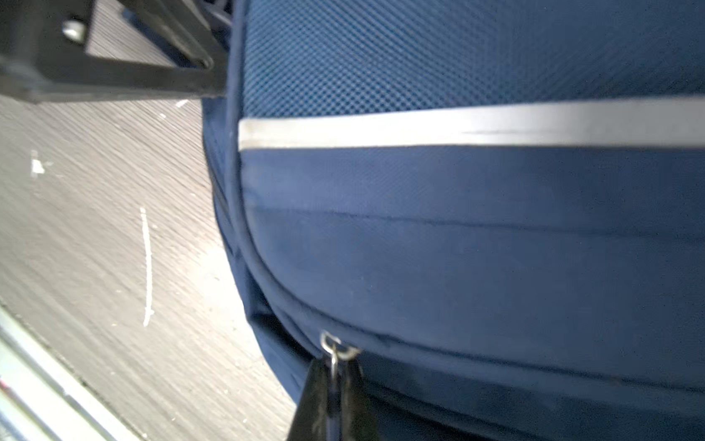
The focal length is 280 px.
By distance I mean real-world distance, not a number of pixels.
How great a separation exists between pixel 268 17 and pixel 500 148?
0.071 metres

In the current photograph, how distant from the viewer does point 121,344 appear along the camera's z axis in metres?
0.201

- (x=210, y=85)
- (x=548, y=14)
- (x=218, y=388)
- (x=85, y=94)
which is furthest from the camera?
(x=218, y=388)

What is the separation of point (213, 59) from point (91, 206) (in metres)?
0.160

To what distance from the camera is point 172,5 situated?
0.363 feet

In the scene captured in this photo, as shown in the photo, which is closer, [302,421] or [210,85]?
[302,421]

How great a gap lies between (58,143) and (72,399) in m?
0.184

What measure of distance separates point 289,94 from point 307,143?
0.044ft

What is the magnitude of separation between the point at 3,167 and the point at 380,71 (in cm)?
31.7

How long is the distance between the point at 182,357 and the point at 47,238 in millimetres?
140

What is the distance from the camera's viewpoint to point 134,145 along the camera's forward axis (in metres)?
0.195

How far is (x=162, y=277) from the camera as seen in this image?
195 millimetres

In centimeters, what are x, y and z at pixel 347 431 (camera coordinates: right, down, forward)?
(-0.1, 4.6, 6.7)

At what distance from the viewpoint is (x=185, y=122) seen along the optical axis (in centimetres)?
18.9

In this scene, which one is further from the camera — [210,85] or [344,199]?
[210,85]

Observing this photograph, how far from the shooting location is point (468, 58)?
0.067 metres

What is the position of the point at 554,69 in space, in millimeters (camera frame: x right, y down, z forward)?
(44, -31, 63)

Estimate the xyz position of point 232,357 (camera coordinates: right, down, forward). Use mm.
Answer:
(-82, 87, 191)

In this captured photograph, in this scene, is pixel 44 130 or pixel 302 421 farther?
pixel 44 130

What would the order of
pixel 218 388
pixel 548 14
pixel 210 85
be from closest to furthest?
pixel 548 14 → pixel 210 85 → pixel 218 388

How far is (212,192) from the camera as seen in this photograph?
0.185 metres

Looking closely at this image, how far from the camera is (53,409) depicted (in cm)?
20.8

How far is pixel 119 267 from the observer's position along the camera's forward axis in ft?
0.653
